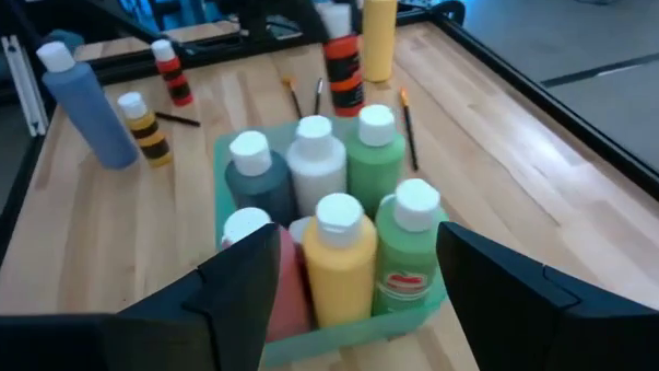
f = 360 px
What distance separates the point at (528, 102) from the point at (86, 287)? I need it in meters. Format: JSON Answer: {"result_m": 0.63}
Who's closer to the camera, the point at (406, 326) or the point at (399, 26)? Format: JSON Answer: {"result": "point at (406, 326)"}
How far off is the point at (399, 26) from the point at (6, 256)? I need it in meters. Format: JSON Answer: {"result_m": 0.73}
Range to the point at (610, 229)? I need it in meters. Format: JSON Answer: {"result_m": 0.38}
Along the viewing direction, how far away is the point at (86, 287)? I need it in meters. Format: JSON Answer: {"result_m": 0.37}
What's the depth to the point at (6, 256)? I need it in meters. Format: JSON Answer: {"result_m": 0.40}
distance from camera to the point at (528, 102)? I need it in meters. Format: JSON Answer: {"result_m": 0.54}
